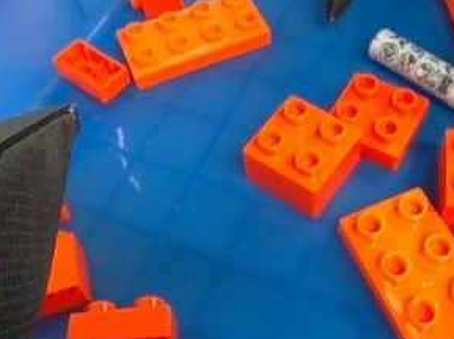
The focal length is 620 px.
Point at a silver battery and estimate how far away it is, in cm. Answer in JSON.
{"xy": [393, 51], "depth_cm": 24.0}
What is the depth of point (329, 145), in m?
0.208
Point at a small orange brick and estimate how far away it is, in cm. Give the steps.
Position in the image: (302, 156)
Opposite edges: (262, 128), (345, 179)
Span in pixels = sqrt((345 - 262)^2 + (179 - 128)^2) = 97 px
Actual span: about 3.3 cm
Distance = focal length * actual span / span in pixels = 620 * 3.3 / 97 = 21.1 cm
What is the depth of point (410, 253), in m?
0.187
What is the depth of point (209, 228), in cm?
21.0
